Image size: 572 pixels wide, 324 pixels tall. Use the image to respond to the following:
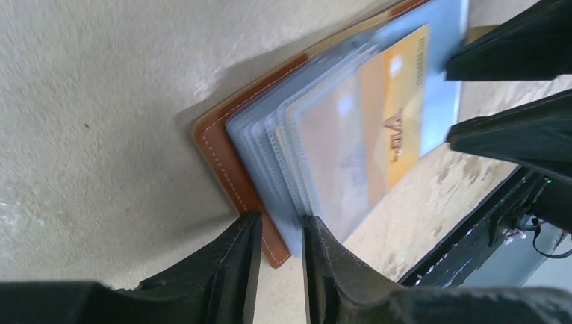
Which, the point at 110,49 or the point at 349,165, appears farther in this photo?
the point at 349,165

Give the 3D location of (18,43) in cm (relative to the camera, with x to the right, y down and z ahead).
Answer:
(-6.8, -3.0, 8.4)

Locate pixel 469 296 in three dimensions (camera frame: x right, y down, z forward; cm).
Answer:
(1.9, 1.4, 3.2)

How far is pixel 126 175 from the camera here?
115 mm

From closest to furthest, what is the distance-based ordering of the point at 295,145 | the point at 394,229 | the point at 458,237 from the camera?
the point at 295,145, the point at 394,229, the point at 458,237

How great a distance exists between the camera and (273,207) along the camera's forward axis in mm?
143

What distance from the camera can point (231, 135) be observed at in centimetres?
12.3

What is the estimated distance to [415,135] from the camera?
0.604 feet

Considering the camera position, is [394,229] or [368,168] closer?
[368,168]

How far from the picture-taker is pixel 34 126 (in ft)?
0.307

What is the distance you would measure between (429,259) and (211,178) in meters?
0.306

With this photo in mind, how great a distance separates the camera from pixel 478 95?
237 mm

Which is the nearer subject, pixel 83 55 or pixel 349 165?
pixel 83 55

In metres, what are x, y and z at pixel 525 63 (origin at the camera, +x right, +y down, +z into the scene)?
(0.119, -0.049, 0.155)

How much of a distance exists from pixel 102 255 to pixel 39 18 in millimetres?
82

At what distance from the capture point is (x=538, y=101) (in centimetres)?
12.2

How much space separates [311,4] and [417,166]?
0.153 metres

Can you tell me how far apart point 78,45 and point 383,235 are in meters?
0.228

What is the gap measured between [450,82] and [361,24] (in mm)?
75

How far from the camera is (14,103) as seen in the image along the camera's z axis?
8.9cm

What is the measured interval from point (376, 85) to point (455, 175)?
183 mm

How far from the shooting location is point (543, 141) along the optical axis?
12.8cm

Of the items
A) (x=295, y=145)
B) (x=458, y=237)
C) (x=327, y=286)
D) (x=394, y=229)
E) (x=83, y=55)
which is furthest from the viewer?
(x=458, y=237)
